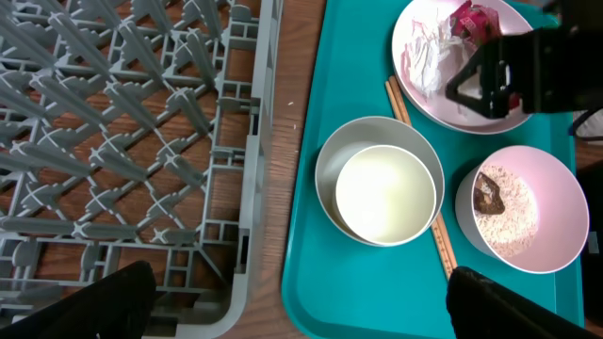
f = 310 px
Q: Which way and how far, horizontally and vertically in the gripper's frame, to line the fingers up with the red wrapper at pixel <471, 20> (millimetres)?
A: The sideways and vertical offset from the gripper's axis to the red wrapper at pixel <471, 20> is 191 millimetres to the right and 74 millimetres up.
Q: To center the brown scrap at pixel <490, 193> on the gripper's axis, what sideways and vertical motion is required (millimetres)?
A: Shift 192 millimetres to the right and 85 millimetres down.
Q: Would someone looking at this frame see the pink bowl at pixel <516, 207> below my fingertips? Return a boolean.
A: False.
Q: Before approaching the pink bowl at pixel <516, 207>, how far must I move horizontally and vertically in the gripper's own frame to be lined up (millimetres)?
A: The sideways and vertical offset from the gripper's axis to the pink bowl at pixel <516, 207> is 228 millimetres to the right and 105 millimetres down.
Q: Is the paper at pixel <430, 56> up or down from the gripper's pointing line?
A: To aim directly at the paper at pixel <430, 56>, the end effector must shift, in its own frame, up.
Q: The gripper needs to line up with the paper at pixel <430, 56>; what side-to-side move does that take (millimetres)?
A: My estimate is 148 millimetres to the right.
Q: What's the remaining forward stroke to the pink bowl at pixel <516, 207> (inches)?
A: I'd say 8.0 inches.
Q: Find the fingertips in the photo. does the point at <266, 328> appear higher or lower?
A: The point at <266, 328> is lower in the photo.
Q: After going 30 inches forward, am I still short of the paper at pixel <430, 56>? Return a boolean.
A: false
